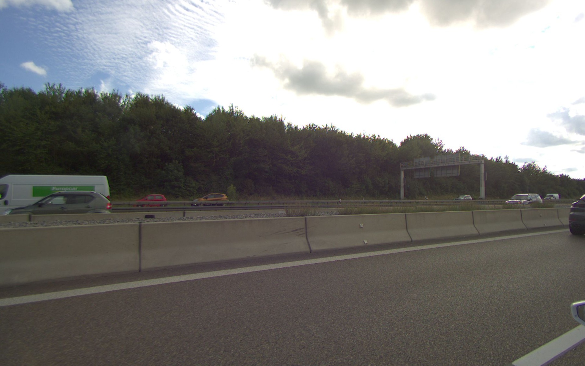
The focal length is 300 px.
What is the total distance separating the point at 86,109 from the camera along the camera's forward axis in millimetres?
46179

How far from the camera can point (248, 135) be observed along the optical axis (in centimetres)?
5179

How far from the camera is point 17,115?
37.9m

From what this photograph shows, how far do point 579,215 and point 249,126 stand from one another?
165 feet

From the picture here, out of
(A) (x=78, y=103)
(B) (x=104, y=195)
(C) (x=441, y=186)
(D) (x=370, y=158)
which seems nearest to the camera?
(B) (x=104, y=195)

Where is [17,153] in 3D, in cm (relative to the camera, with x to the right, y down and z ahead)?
(-3567, -393, 3854)

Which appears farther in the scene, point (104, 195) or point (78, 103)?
point (78, 103)

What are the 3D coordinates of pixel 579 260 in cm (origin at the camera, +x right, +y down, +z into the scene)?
(613, 156, 645)

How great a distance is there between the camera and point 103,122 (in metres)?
41.3

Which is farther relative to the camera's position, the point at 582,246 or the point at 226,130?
the point at 226,130

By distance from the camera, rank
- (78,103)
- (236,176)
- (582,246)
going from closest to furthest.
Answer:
1. (582,246)
2. (78,103)
3. (236,176)

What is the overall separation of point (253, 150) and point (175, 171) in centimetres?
1299

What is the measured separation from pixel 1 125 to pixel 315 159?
46.9 m

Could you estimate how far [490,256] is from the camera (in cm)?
668

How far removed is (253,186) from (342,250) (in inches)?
1813

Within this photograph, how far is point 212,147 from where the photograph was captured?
5001cm

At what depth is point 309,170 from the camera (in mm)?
56796

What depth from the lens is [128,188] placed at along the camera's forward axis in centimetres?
1633

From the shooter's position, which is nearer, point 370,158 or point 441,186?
point 370,158

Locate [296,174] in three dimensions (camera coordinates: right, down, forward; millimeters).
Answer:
(368, -2163, 65433)

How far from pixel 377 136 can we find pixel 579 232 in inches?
2747

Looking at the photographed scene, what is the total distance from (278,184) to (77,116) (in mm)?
31344

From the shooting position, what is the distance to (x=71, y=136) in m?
42.0
